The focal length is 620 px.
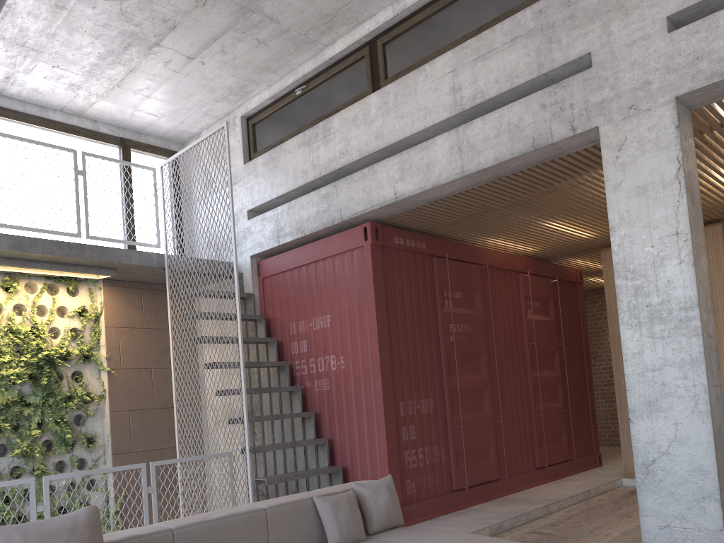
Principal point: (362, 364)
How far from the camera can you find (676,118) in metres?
4.15

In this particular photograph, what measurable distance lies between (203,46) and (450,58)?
2615mm

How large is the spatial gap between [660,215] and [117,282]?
5.97 m

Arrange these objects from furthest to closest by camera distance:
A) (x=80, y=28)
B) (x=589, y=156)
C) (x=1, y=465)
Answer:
(x=1, y=465) > (x=80, y=28) > (x=589, y=156)

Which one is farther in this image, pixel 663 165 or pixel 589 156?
pixel 589 156

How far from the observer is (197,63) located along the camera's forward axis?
6.62 meters

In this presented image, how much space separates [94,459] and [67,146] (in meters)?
3.77

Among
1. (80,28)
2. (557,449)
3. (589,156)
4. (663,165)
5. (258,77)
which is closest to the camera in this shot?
(663,165)

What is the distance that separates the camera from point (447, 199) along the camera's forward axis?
5.94 metres

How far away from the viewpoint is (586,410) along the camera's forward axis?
373 inches

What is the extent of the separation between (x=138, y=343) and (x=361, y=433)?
3.16 meters

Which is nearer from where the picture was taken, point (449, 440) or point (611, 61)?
point (611, 61)

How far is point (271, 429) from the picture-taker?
7233 mm

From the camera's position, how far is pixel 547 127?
4.79 metres

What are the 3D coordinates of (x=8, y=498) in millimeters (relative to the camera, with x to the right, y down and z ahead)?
(-3776, 1421, 6617)

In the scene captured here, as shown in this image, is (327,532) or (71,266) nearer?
(327,532)

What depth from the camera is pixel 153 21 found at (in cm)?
587

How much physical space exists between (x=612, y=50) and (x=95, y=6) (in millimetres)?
4461

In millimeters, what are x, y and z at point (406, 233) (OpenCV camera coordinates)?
(477, -1416, 6690)

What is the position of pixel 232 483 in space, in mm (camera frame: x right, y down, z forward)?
(-1252, 1155, 6017)

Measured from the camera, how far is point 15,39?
597cm

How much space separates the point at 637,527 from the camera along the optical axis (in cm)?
588

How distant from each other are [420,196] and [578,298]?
189 inches
